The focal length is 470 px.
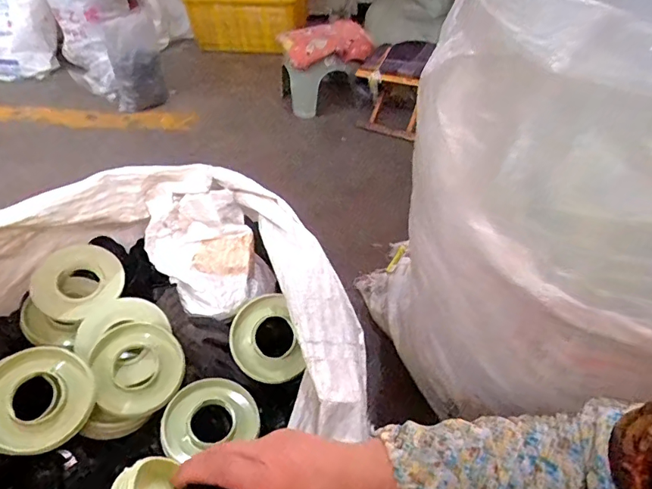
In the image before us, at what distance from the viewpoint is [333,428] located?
0.518 m

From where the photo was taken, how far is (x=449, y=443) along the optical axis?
374mm

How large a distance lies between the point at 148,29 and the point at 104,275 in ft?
5.640

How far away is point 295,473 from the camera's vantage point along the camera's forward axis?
1.101ft

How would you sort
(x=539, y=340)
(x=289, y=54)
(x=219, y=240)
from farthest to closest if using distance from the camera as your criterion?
(x=289, y=54)
(x=219, y=240)
(x=539, y=340)

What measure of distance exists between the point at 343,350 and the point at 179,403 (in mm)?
253

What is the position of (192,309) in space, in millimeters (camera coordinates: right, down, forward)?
(-205, 101, 721)

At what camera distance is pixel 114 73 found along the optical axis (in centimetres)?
220.9

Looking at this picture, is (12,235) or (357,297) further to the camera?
(357,297)

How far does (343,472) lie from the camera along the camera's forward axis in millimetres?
347

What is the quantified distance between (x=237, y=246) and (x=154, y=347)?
200 mm

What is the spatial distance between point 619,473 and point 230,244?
0.599 metres

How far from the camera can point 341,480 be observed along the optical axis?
1.128ft

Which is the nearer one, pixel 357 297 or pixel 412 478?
pixel 412 478

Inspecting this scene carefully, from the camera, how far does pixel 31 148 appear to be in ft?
5.616

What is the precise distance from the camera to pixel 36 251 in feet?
2.326

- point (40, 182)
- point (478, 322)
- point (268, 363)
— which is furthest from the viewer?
point (40, 182)

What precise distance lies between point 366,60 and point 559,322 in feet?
6.754

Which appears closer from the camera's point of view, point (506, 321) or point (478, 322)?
point (506, 321)

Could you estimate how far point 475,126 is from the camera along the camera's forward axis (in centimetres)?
46.7

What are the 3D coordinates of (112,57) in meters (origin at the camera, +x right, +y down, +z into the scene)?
(-0.964, -0.846, 2.115)

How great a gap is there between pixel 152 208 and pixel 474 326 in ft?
1.716

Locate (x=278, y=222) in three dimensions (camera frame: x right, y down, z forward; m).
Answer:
(-0.077, -0.036, 0.753)
